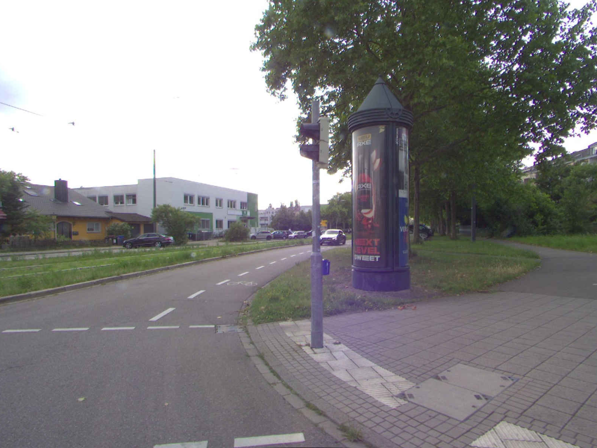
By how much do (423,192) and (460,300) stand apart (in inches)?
1309

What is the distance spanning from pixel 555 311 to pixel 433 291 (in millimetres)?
3019

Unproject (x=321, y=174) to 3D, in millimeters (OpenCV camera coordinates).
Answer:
(315, -641, 4974)

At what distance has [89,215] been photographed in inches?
1765

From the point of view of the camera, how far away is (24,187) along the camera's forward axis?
36918mm

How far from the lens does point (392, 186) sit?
354 inches

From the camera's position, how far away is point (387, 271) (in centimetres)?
897

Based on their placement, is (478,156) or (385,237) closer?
(385,237)

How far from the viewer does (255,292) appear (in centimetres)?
934

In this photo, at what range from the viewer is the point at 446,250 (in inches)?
864

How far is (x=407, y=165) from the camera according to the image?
9.40 m

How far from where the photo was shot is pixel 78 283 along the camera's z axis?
955 centimetres

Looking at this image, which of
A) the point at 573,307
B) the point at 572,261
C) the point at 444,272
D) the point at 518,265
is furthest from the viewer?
the point at 572,261

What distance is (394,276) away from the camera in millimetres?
8985

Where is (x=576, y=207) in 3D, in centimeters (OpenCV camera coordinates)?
(2401, -135, 3113)

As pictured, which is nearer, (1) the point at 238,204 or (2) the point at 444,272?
(2) the point at 444,272

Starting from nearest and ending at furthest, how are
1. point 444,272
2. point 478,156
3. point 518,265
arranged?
point 444,272
point 518,265
point 478,156

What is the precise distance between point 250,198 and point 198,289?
71.0 meters

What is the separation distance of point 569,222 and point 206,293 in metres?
34.8

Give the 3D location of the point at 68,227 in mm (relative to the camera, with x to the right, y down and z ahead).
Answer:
(-27042, 391, 43710)

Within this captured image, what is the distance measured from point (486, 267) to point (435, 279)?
13.3 ft

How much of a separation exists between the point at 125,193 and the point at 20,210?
25866 mm

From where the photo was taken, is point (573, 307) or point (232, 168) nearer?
point (573, 307)
